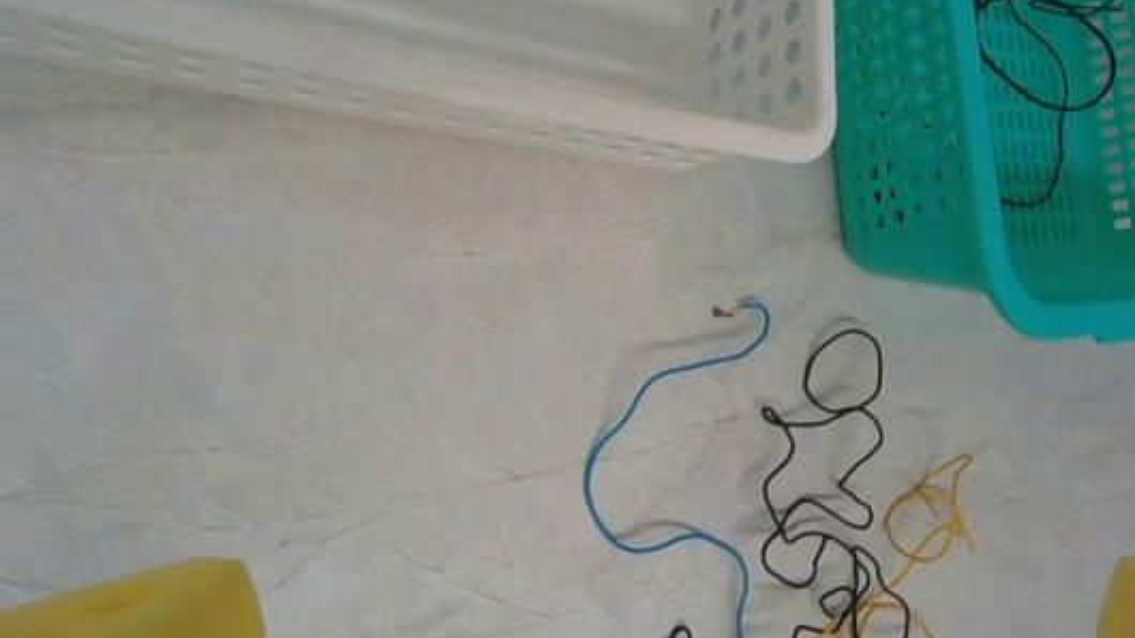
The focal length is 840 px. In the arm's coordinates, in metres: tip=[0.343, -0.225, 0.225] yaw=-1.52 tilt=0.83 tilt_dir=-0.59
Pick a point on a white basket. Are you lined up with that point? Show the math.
White basket: pixel (673, 48)
Where the gripper would land, going straight down: (317, 499)
Offset right in the image ~ 0.123 m
Offset up in the image ~ 0.177 m
Image right, in the arm's axes = (cos(yaw), sin(yaw)) = (cos(-1.52), sin(-1.52)) = (0.051, -0.999)
Image up, in the arm's axes = (-sin(yaw), cos(yaw)) = (0.999, 0.051)
Move = offset right * image right + offset up * image up = 0.123 * (0.051, -0.999) + 0.177 * (0.999, 0.051) = (0.183, -0.114) m
New position = tip + move = (0.343, -0.225) + (0.183, -0.114) = (0.526, -0.339) m
Distance to move = sqrt(0.183**2 + (-0.114)**2) = 0.216 m
Lined up (within 0.02 m)? 0.216 >= 0.02, so no
